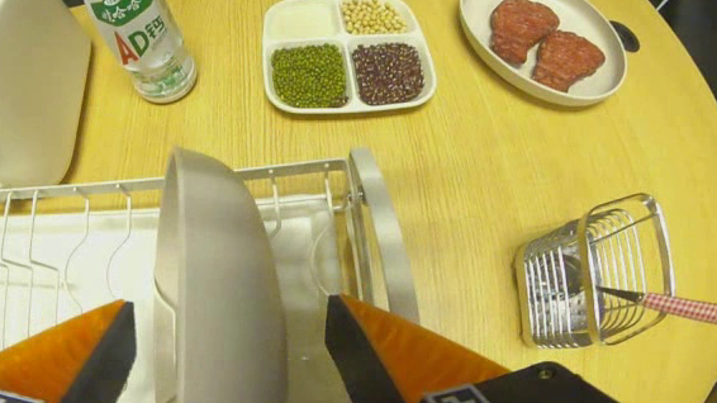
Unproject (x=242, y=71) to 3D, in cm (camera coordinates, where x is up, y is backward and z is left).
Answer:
(14.2, -36.6, 10.7)

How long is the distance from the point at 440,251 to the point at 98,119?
335 mm

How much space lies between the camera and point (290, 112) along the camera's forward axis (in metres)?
0.335

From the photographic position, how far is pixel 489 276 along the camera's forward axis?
30.5cm

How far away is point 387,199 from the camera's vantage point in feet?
0.663

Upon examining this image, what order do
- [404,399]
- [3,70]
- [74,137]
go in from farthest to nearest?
[74,137], [3,70], [404,399]

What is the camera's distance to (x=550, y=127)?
36.7cm

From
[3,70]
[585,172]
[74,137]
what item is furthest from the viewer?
[585,172]

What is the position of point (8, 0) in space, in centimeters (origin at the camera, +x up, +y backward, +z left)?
(17.5, -19.8, 26.2)

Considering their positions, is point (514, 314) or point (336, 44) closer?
point (514, 314)

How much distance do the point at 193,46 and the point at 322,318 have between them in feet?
1.073

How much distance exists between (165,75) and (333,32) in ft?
0.564

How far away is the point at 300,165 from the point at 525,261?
0.181m

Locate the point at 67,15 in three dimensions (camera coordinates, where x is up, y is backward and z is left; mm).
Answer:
(211, -298, 281)

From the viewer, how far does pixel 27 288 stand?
0.254 metres

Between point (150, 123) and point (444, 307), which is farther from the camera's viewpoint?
point (150, 123)

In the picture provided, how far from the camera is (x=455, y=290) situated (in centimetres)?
30.0

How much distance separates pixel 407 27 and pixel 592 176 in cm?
24.9

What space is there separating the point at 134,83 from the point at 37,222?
0.558 feet

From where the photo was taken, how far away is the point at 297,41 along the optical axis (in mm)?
363

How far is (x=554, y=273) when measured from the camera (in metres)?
0.248

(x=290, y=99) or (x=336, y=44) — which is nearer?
(x=290, y=99)

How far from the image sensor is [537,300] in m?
0.269
